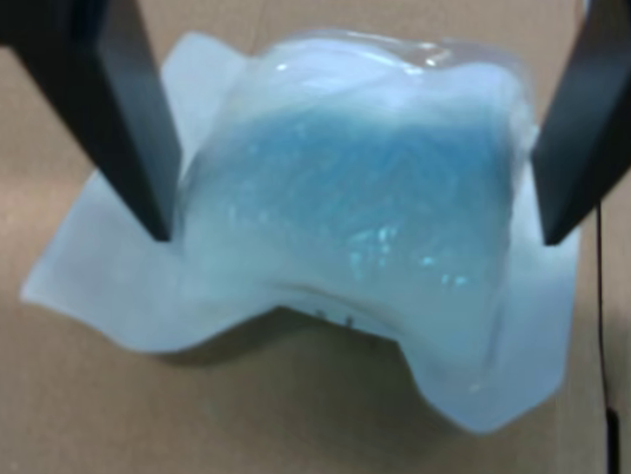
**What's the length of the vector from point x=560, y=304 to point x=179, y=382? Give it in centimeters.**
Straight-line distance, point x=560, y=304 to point x=179, y=382: 7.0 cm.

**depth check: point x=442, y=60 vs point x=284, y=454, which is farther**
Between point x=442, y=60 and point x=284, y=454, the more distant from the lens is point x=442, y=60.

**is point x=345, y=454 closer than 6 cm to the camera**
No

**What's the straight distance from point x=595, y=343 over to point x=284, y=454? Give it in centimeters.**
As the crow flies, point x=595, y=343 to point x=284, y=454 is 5.8 cm.

